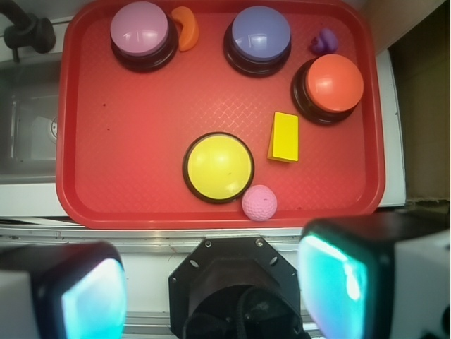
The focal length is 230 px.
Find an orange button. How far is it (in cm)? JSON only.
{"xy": [332, 85], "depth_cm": 25.9}
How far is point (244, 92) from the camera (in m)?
0.294
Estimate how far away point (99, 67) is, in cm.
29.5
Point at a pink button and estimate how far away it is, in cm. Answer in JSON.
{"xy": [141, 30], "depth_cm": 26.3}
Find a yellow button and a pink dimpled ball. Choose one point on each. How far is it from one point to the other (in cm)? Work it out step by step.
Yellow button: at (218, 167), depth ≈ 25.7 cm
Pink dimpled ball: at (259, 203), depth ≈ 25.7 cm
Difference in the image plane ≈ 6.1 cm
Depth difference = 25.7 − 25.7 = 0.0 cm
Distance = √(difference in the image plane² + depth difference²) = √(6.1² + 0.0²) = 6.1 cm
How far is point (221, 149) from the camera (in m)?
0.258
